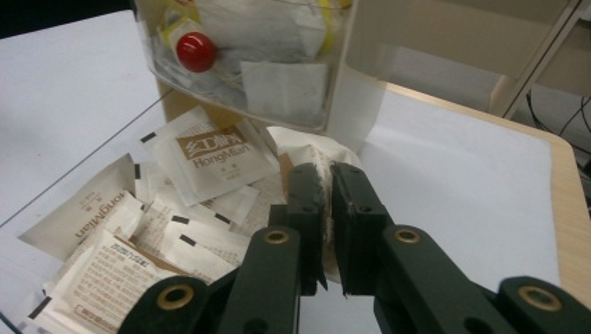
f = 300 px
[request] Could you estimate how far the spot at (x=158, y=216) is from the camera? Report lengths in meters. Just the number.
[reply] 0.172
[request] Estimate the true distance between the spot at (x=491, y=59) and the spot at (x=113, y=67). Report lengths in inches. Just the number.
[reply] 60.7
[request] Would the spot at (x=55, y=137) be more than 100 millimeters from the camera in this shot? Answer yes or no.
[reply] Yes.
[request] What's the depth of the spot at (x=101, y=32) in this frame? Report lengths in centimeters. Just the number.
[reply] 48.1
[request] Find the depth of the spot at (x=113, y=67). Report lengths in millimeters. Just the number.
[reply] 402
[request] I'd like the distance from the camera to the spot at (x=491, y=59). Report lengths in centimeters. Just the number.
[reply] 137.6
